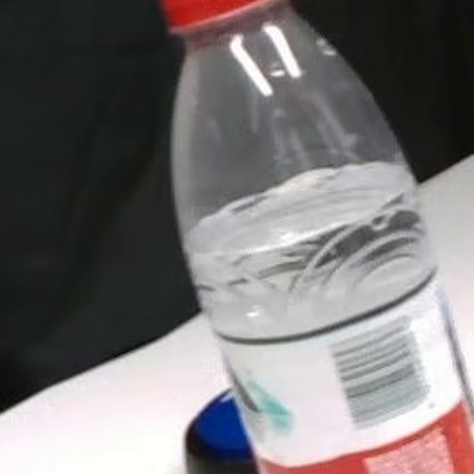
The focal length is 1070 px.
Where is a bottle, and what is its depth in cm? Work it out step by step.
Pixel: (295, 187)
Edges: (199, 290), (424, 229)
Size in the image = √((424 − 199)² + (290 − 229)²) = 233 px
True size ≈ 6.0 cm
Depth = focal length × true size ÷ size in the image = 1070 × 6.0 ÷ 233 = 27.6 cm
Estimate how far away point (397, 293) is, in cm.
27.7
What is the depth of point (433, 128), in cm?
78.5
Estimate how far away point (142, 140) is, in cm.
66.6
